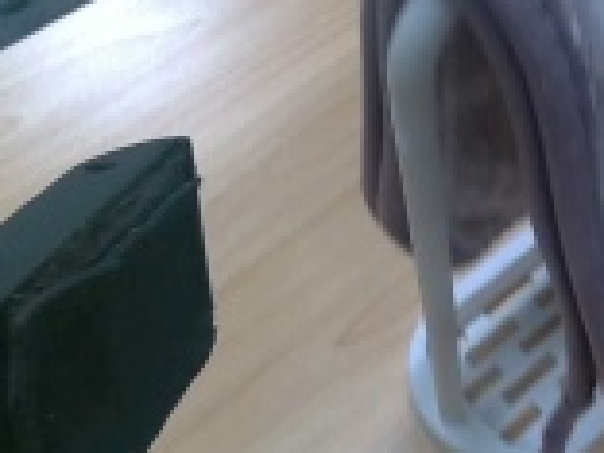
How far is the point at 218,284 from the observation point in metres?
0.313

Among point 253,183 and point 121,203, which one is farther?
point 253,183

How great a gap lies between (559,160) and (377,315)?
0.530ft

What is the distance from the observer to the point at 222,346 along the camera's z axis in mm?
299

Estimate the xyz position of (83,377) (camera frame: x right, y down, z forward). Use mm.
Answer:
(-18, 13, 80)

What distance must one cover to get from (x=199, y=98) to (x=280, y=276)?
9.6cm

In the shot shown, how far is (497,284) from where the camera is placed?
0.287 metres

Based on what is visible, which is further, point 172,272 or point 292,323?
point 292,323

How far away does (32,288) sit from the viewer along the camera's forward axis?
0.075 metres

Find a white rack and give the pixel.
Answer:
(458, 311)

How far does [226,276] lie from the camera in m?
0.314

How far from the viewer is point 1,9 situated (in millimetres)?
1374

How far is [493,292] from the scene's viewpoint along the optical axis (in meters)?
0.286

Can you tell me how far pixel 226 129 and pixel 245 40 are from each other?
2.00 inches

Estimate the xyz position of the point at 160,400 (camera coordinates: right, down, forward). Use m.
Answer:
(-0.014, 0.018, 0.092)

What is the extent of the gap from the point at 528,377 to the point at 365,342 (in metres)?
0.056

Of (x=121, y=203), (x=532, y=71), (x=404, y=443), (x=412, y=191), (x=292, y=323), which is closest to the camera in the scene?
(x=121, y=203)

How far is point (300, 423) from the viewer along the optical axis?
27.8cm
